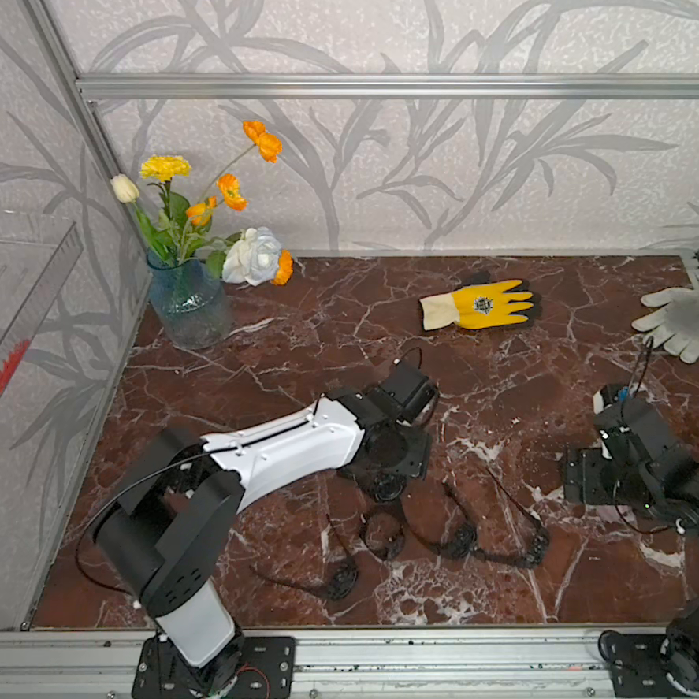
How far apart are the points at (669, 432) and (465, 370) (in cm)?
48.3
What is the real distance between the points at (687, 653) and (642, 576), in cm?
17.9
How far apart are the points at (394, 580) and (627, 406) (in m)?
0.429
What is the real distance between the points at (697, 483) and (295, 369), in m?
0.695
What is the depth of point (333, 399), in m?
0.638
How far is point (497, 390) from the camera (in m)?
1.027
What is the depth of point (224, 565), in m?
0.837
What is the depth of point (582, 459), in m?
0.706
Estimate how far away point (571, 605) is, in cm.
80.5
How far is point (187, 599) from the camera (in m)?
0.490
